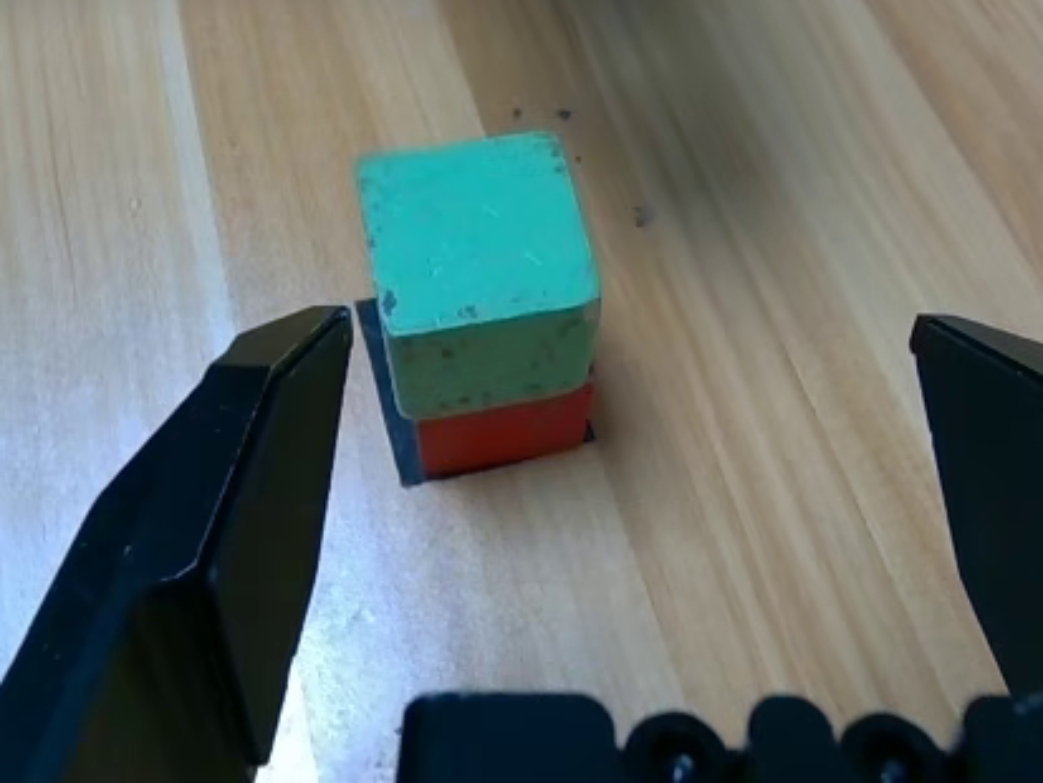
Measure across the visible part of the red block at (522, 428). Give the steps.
Physical span ≈ 3.9 cm
Endpoints: (419, 454), (586, 413)
Span in pixels = √((586 - 419)² + (454 - 413)²) = 172 px
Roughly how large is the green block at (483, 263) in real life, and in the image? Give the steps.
Physical span ≈ 5.4 cm
Endpoints: (462, 144), (508, 403)
Span in pixels = √((508 - 462)² + (403 - 144)²) = 263 px
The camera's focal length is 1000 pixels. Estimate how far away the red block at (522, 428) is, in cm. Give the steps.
Distance from the camera = focal length × physical span / span in pixels = 1000 × 3.9 / 172 = 22.7 cm
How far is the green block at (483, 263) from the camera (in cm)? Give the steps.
Distance from the camera = focal length × physical span / span in pixels = 1000 × 5.4 / 263 = 20.5 cm
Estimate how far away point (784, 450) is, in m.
0.24
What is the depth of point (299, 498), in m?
0.11
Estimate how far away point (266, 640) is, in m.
0.10
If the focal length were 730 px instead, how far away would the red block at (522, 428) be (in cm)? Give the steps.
Distance from the camera = focal length × physical span / span in pixels = 730 × 3.9 / 172 = 16.6 cm
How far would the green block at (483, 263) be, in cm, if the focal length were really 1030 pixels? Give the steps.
Distance from the camera = focal length × physical span / span in pixels = 1030 × 5.4 / 263 = 21.1 cm
